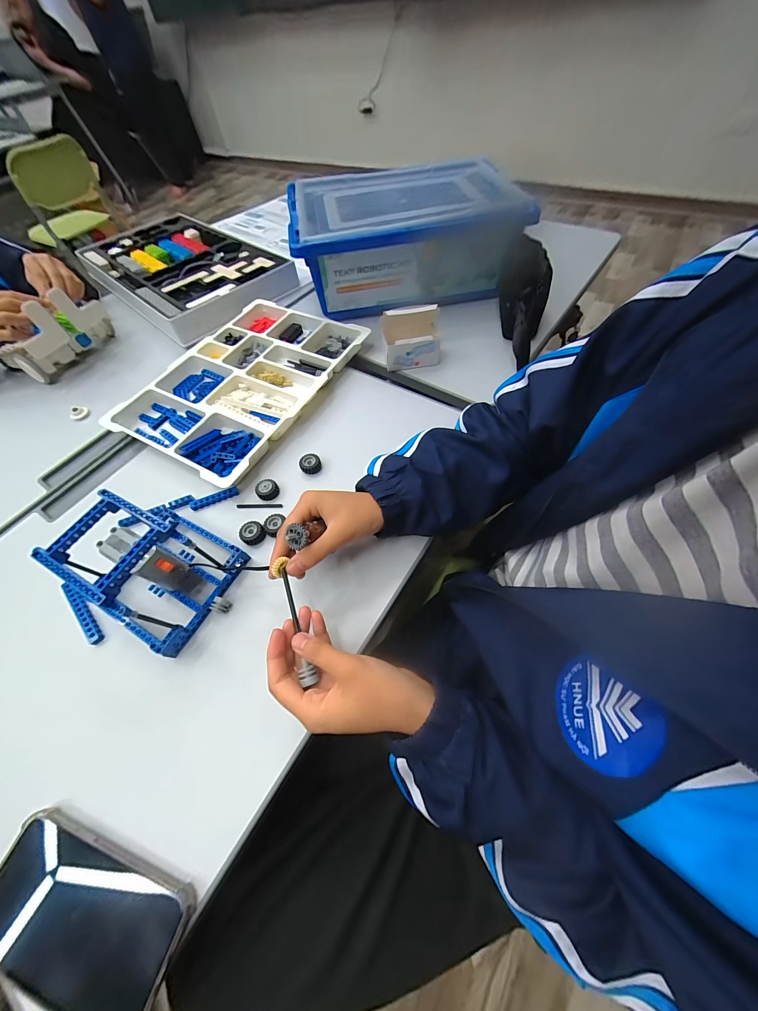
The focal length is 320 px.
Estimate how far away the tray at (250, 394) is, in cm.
53.5
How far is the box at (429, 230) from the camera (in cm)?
62.6
